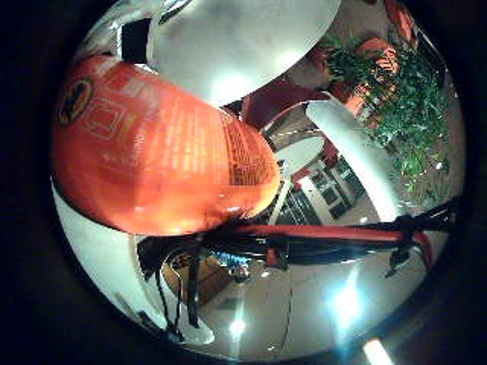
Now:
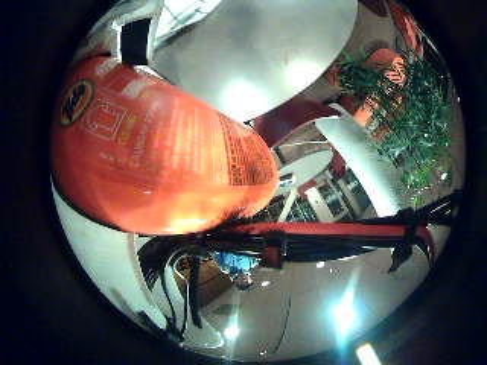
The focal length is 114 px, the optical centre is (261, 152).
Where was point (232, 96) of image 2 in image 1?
[215, 80]
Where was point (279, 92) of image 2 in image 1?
[263, 74]
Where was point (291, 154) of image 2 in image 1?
[283, 142]
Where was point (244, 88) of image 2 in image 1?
[227, 72]
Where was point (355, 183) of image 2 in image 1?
[348, 171]
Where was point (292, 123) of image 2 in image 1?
[280, 109]
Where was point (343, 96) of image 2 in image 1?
[333, 84]
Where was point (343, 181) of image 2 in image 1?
[336, 170]
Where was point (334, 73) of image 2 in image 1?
[323, 60]
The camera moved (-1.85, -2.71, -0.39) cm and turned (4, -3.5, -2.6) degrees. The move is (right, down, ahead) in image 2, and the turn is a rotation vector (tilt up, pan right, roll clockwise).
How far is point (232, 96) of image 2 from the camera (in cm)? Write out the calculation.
Same point in image 1: (215, 80)
Lens distortion: too large to triangulate
Depth ≈ 28.5 cm
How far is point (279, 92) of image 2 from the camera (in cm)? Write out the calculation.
Same point in image 1: (263, 74)
Lens distortion: too large to triangulate
Depth ≈ 32.5 cm
